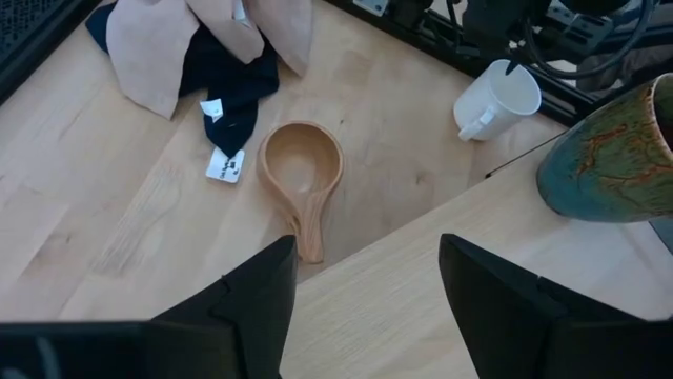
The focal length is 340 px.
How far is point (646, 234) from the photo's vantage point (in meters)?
0.35

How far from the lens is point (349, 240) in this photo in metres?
0.41

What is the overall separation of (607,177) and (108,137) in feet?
1.55

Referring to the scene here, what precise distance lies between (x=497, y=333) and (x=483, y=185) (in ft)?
0.85

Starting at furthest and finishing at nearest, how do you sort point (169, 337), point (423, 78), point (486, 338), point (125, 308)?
point (423, 78) > point (125, 308) > point (486, 338) > point (169, 337)

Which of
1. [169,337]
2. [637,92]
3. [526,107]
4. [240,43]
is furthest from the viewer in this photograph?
[526,107]

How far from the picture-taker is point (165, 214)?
1.190 ft

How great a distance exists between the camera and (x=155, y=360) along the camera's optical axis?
3.7cm

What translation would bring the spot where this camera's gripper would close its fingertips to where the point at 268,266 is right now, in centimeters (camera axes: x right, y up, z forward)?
(-2.7, 0.1, -2.9)

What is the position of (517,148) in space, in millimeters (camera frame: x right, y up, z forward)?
(283, 69, 537)

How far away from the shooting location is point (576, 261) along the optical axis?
12.40 inches

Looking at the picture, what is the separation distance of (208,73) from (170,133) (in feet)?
0.27

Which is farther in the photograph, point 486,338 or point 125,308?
point 125,308

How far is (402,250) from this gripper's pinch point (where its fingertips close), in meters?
0.17

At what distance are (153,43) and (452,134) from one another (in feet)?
1.33

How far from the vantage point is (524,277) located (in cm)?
7.5

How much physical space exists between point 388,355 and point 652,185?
21.7cm

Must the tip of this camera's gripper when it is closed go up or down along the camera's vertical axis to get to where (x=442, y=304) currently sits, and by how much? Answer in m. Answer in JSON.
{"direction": "down", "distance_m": 0.068}

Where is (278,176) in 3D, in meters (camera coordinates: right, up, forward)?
(-0.071, 0.019, 0.395)

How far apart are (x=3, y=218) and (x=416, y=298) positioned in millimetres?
387

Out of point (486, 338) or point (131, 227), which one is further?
point (131, 227)

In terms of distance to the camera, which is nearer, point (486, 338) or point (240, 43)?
point (486, 338)

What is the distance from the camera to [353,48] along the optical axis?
1.675 ft

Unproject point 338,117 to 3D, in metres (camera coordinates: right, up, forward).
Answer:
(-0.002, 0.102, 0.465)

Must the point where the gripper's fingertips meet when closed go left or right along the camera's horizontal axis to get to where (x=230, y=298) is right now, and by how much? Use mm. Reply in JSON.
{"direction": "left", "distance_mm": 31}

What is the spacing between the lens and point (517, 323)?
68 millimetres

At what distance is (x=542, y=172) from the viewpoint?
323 mm
